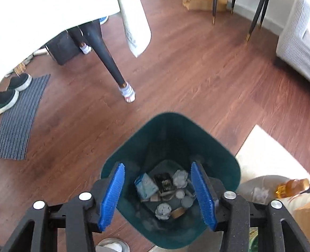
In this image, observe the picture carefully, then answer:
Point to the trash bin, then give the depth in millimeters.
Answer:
(171,128), 381 millimeters

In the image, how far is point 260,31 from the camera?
986mm

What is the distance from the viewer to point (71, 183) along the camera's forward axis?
0.55m

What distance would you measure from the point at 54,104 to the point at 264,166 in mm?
1015

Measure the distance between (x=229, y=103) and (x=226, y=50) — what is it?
0.41 meters

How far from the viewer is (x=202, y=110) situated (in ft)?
2.17

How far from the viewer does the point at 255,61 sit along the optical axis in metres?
0.80

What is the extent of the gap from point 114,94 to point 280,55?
94.1 cm

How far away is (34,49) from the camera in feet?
0.81

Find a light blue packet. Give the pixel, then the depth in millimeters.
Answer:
(146,185), 473 millimeters

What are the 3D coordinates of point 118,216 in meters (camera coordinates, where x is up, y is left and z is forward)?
(-0.309, 0.127, 0.490)

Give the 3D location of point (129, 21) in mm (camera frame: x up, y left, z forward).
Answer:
(250, 63, 333)

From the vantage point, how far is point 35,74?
893mm

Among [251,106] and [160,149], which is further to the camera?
[251,106]

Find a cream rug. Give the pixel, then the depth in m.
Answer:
[272, 155], 0.540 m

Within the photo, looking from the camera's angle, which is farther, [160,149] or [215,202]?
[160,149]

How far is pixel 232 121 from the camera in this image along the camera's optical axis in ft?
2.06

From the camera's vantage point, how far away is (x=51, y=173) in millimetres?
567

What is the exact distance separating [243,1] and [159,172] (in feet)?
5.14

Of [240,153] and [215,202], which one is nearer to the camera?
[215,202]
